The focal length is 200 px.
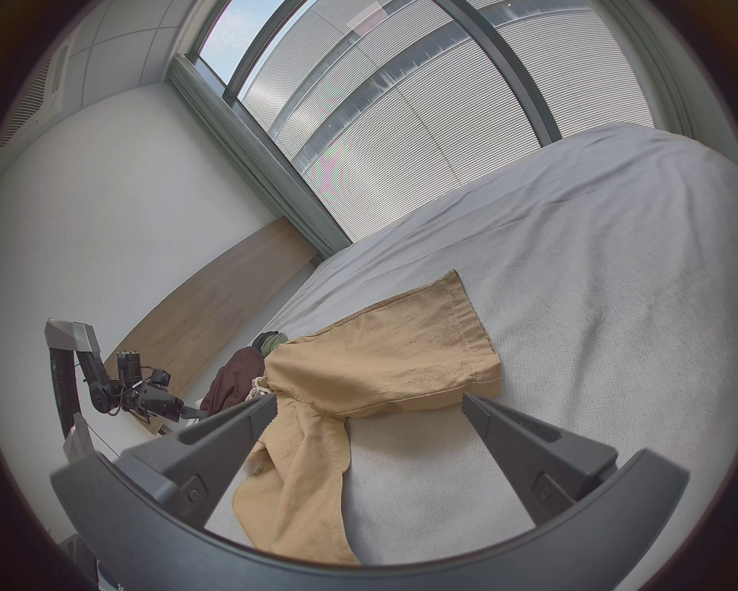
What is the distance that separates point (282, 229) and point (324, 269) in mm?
497

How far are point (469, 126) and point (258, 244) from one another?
1.42m

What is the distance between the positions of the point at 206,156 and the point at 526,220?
192.4 cm

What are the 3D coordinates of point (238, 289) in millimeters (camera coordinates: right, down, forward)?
(-741, -34, 1009)

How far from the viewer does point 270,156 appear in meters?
1.09

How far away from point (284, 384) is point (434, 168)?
3.957 feet

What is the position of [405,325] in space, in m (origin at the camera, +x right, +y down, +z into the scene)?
(0.055, 0.045, 0.297)

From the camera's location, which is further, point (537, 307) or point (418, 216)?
point (418, 216)

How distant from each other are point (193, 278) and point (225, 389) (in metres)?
0.74

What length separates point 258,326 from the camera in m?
1.05

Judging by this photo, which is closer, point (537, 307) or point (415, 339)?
point (537, 307)

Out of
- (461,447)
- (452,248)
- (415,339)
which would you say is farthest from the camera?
(452,248)

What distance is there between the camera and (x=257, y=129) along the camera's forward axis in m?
1.09

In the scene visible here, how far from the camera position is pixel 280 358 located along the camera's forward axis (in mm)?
347

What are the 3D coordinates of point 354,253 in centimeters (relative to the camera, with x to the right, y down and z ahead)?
(-7.2, -21.9, 101.3)

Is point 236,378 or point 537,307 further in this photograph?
point 236,378

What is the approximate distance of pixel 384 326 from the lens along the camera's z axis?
1.088ft

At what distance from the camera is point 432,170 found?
982 millimetres

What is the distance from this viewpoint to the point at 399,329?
29.9 cm

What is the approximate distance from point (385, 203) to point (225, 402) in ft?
4.19

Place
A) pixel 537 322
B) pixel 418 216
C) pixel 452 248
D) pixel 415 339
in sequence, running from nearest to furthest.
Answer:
pixel 537 322 → pixel 415 339 → pixel 452 248 → pixel 418 216

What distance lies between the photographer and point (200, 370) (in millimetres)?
747

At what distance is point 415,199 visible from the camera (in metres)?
1.12
